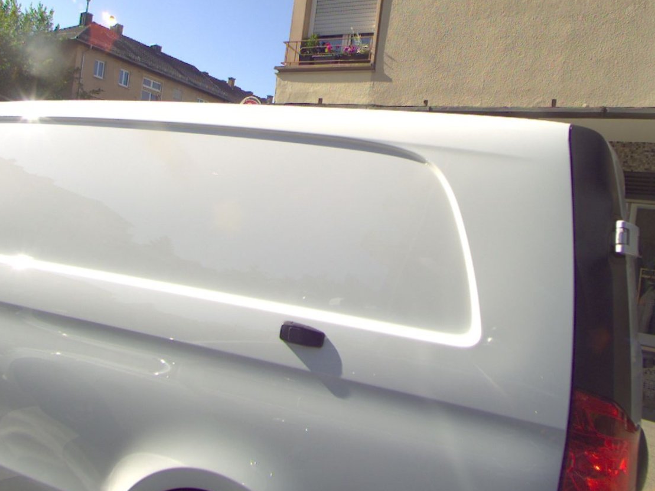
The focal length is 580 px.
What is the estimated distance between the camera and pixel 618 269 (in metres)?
1.28

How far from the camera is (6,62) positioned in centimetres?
2797

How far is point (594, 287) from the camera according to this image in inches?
52.6

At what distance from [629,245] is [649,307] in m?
0.14

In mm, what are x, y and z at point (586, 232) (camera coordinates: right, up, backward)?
(508, 26, -1183)

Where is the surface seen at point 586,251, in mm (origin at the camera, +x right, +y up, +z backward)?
(589, -11, -1373)

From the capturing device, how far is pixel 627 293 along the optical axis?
4.19 ft

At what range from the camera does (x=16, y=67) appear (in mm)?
29813

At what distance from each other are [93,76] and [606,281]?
153 ft

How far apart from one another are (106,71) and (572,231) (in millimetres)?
47387

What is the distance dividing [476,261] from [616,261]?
306mm

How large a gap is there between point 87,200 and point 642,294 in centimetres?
173

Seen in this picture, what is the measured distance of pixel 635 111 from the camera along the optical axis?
227 inches

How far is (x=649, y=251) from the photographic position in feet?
4.35

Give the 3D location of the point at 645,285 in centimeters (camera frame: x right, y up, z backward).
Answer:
(70, -8, -133)

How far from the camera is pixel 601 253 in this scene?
4.25ft

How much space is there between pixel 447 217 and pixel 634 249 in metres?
0.36

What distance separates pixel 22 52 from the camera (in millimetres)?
32456
